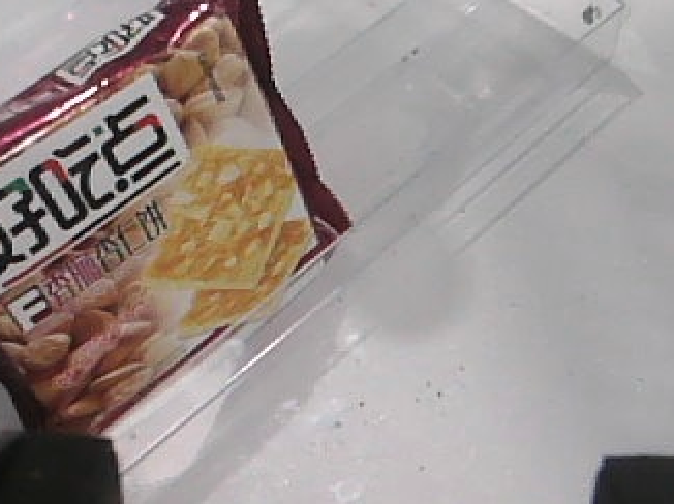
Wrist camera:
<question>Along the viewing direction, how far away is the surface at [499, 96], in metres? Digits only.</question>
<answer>0.480</answer>
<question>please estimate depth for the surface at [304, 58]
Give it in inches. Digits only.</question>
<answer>19.8</answer>
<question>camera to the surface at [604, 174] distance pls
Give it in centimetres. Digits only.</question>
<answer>44.8</answer>
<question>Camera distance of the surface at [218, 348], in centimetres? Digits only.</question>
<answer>40.2</answer>
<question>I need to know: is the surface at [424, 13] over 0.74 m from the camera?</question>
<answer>no</answer>
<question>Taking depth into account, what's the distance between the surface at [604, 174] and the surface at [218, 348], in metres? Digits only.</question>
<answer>0.187</answer>
